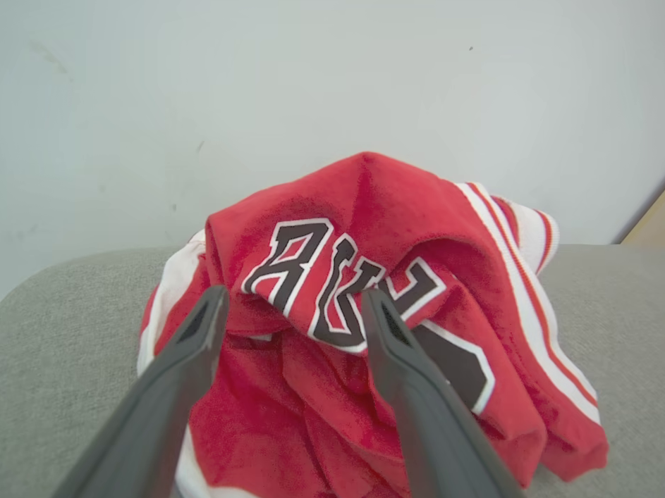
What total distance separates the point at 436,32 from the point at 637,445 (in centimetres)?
48.6

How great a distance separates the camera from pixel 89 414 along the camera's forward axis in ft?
0.47

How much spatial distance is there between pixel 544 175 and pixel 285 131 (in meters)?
0.53

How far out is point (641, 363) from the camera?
245mm

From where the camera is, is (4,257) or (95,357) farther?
(4,257)

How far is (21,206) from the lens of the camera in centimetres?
39.7

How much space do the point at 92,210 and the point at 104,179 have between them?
1.95 inches

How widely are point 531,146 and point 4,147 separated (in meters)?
0.79

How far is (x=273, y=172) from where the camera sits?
1.656ft

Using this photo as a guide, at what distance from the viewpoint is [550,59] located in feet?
1.83

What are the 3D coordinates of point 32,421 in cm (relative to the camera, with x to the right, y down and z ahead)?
(-14.4, 8.3, 14.1)

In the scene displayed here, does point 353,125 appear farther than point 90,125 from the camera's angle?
Yes

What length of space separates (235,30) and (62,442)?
0.42m

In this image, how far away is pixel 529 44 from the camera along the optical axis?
0.53 m

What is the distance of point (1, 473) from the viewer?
12.4 centimetres

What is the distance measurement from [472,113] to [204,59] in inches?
15.81

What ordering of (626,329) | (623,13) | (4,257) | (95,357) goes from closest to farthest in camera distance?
(95,357)
(626,329)
(4,257)
(623,13)

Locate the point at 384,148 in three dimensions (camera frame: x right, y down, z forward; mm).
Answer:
(77, -154, 550)

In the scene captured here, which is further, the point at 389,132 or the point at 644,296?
the point at 389,132

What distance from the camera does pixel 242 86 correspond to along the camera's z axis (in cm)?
42.6

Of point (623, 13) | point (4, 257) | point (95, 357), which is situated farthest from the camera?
point (623, 13)

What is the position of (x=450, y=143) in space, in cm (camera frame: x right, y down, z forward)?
(18.9, -17.1, 58.8)

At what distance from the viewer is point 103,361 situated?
167mm
